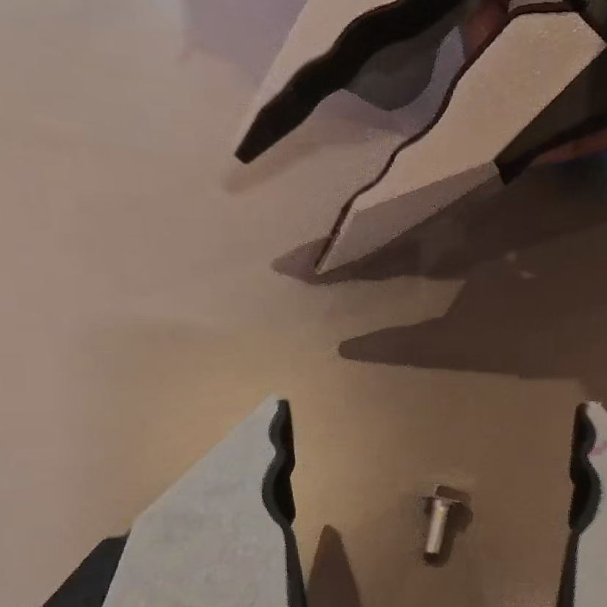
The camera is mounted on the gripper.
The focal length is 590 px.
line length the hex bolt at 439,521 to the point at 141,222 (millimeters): 166
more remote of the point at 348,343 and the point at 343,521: point at 348,343
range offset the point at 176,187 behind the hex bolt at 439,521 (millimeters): 107
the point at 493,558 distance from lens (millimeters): 165
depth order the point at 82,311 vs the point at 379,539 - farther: point at 82,311
